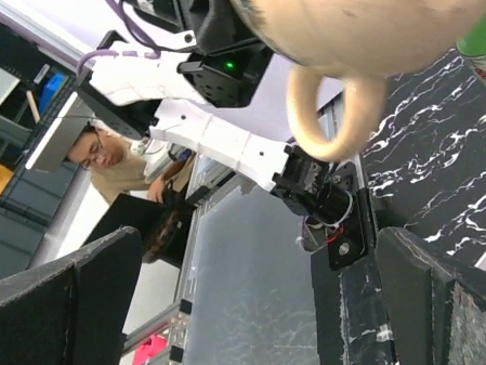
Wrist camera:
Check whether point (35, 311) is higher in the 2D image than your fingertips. no
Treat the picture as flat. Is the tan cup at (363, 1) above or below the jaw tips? above
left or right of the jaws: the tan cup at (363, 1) right
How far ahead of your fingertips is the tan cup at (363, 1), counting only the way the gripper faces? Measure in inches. 1.5 inches
